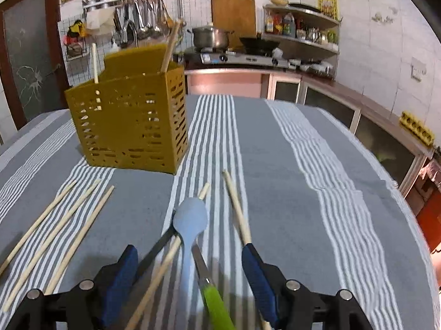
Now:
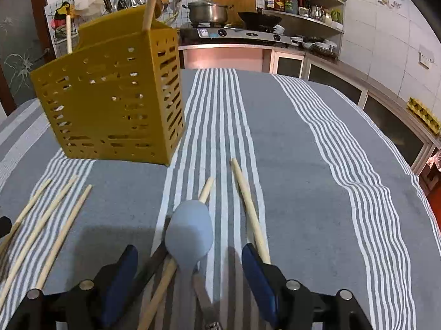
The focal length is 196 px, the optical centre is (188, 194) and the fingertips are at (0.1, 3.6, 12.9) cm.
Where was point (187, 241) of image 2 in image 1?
[189, 223]
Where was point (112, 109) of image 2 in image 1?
[132, 129]
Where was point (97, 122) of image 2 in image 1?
[120, 137]
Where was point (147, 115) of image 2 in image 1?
[160, 135]
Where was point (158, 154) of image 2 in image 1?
[167, 165]
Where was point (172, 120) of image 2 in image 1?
[179, 139]
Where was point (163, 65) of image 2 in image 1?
[174, 97]
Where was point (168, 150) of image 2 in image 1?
[175, 162]
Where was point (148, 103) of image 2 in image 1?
[162, 126]
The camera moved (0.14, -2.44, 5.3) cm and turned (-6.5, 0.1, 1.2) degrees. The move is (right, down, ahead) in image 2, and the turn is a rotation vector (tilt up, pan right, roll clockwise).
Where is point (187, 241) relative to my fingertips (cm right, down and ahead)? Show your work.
Match in image 1: (189, 223)
Lens distortion: small
With the camera's turn undone = (189, 223) rotated by (6.5, -0.1, -1.2) degrees = (189, 201)
Disparity in y = 201 - 241 = -40 px
Pixels from centre = 201 - 194 = 7 px
Depth = (focal length × move down - pixels from centre × move ahead) / disparity = (196 × (-2.44) - 7 × 5.3) / (-40) = (-478.24 - 37.1) / (-40) = -515.34 / (-40) = 12.9 cm
Right of the camera = (x - centre x) × depth / focal length = (187 - 188) × 12.9 / 196 = -0.1 cm
Down from the camera = (y - centre y) × depth / focal length = (241 - 194) × 12.9 / 196 = 3.1 cm
Offset = (right, down, depth) - fingertips = (-0.1, 3.1, 12.9) - (0.1, 3.6, 12.9) = (-0.2, -0.5, 0.0) cm
Is that point where the fingertips would close? yes
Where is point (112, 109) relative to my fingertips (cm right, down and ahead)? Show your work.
Match in image 1: (132, 129)
Lens distortion: too large to triangulate
Depth ≈ 15.5 cm
Right of the camera ≈ -6.9 cm
Down from the camera ≈ -7.7 cm
Offset = (right, down, depth) - fingertips = (-6.9, -7.7, 15.5) - (0.1, 3.6, 12.9) = (-7.0, -11.3, 2.6) cm
Is that point where the fingertips would close? no
